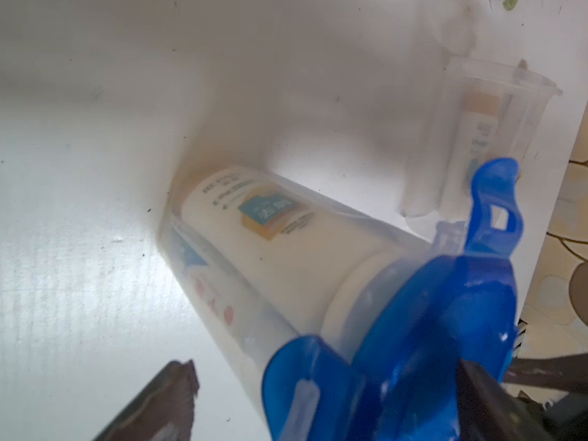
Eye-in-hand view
(1) To center the gripper on the white labelled bottle at (255, 215), go left or right?
Solution: left
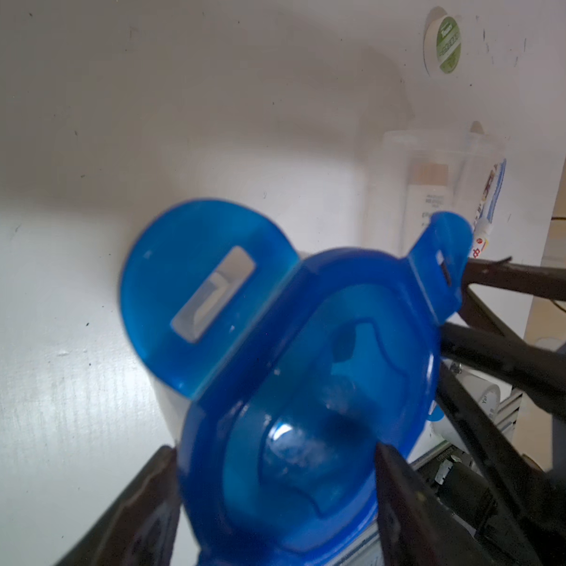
(2) To center the gripper on the green-white disc at (448, 45), go left or right?
Solution: right
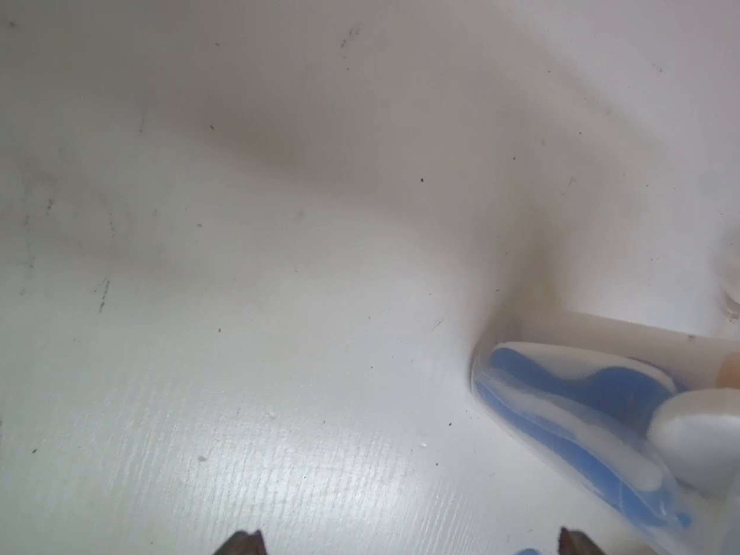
(3) To center the gripper on the white bottle at (703, 428), go left or right?
Solution: right
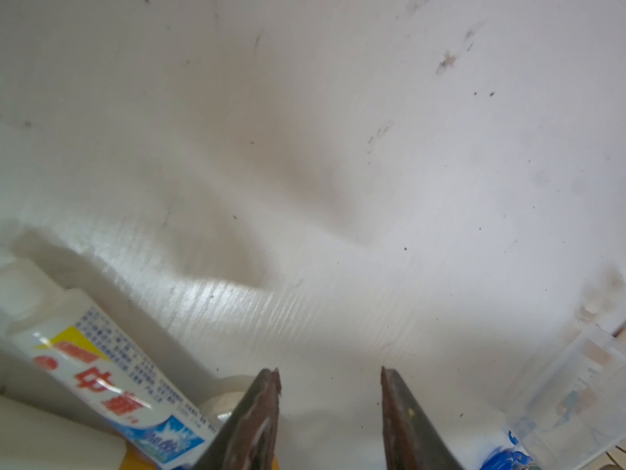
(4) To center the gripper on the toothpaste tube at (117, 374), go left or right?
Solution: left
